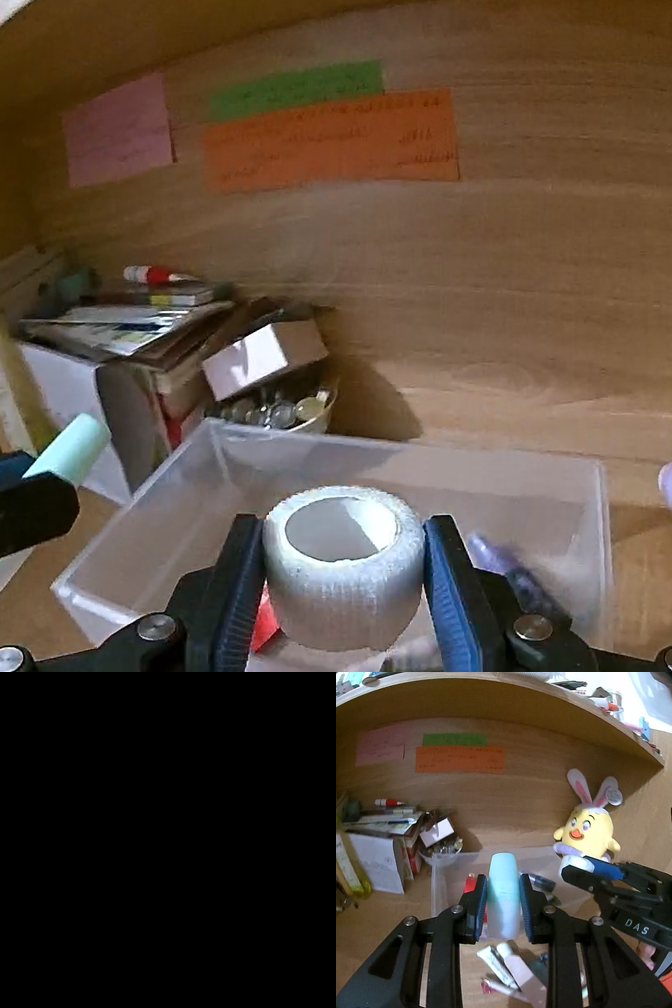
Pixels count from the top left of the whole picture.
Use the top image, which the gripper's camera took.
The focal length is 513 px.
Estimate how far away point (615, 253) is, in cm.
29.6
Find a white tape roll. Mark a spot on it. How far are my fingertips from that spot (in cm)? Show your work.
Where the fingertips would meet: at (342, 548), depth ≈ 12.9 cm
White tape roll: at (342, 569), depth ≈ 10.2 cm
Forward = object depth - fingertip depth = 10.2 - 12.9 = -2.7 cm
Right of the fingertips ≈ 0.0 cm
Down from the fingertips ≈ -0.3 cm
Distance = √(forward² + right² + down²) = √((-2.7)² + 0.0² + (-0.3)²) = 2.7 cm
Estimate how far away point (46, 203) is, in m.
0.470
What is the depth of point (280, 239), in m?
0.392
